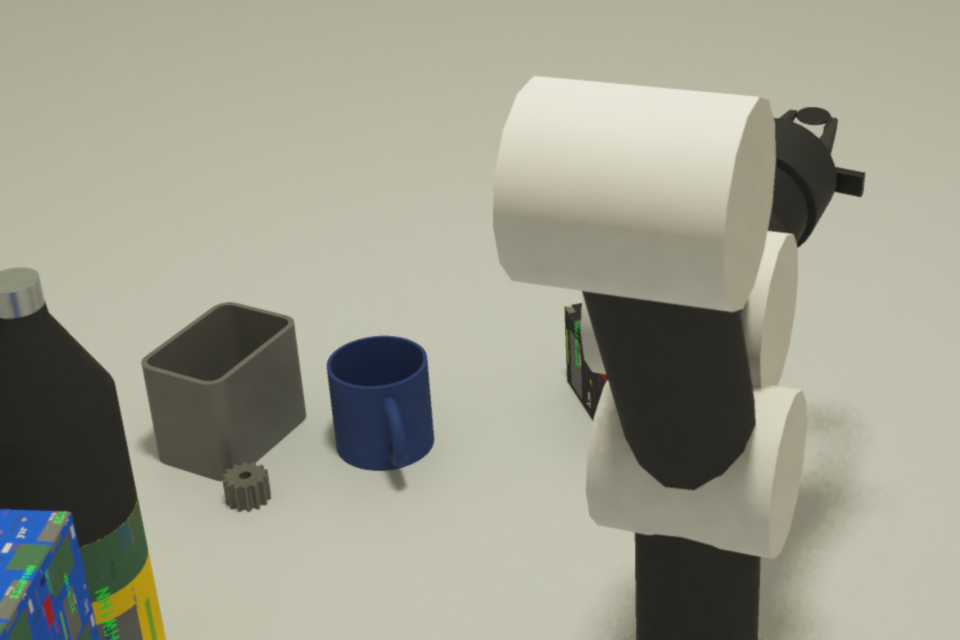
If I drew a straight line from the mug at (381, 412) to the coin at (813, 116), how long would it be? Answer: Roughly 0.39 m.
Estimate the camera's range to the gear at (246, 487). Answer: That's 1.23 m.
nearer the camera? the coin at (813, 116) or the point at (317, 66) Answer: That's the coin at (813, 116).
What's the depth of the point at (653, 431) in this frame? Answer: Approximately 0.83 m.
Which is farther from the spot the photo was taken from, the bin at (231, 403) or the point at (745, 255)? Answer: The more distant is the bin at (231, 403).
dist the bin at (231, 403) to the gear at (246, 487)? Answer: Around 0.07 m, point to point.
I want to know how far the mug at (381, 412) is from the camera. Answer: I'd say 1.25 m.
Find the distance between the point at (627, 445) and the camera. Answer: I'd estimate 0.89 m.
